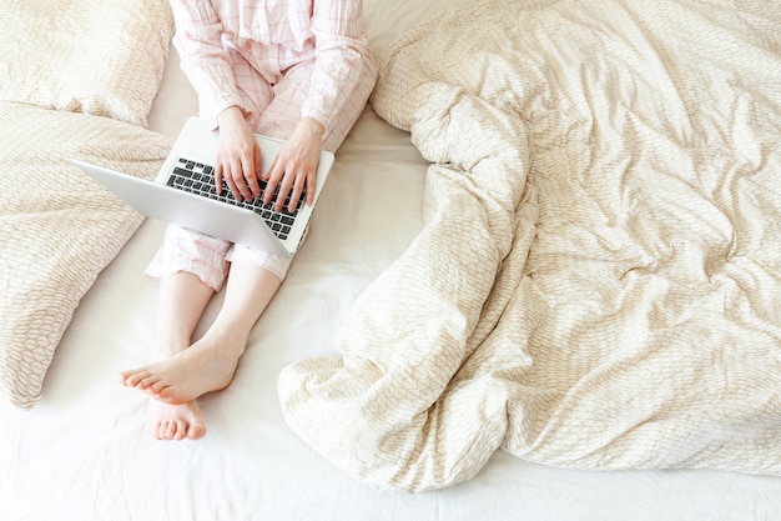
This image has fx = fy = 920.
Question: Could you estimate how far the laptop keyboard @ (207, 189) is from the camera? Roughly is fine.
Answer: 4 feet.

